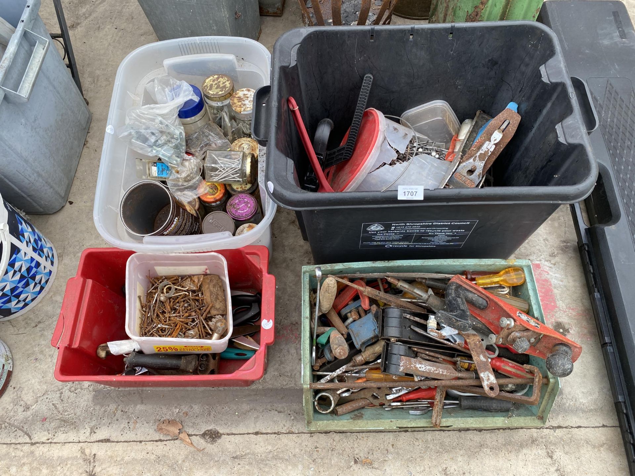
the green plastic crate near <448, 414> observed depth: 35 in.
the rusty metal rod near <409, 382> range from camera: 34 in.
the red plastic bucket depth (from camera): 39 in.
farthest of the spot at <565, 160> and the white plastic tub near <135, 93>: The white plastic tub near <135, 93>.
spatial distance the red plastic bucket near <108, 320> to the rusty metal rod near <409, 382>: 23 in.
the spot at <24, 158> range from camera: 40 in.
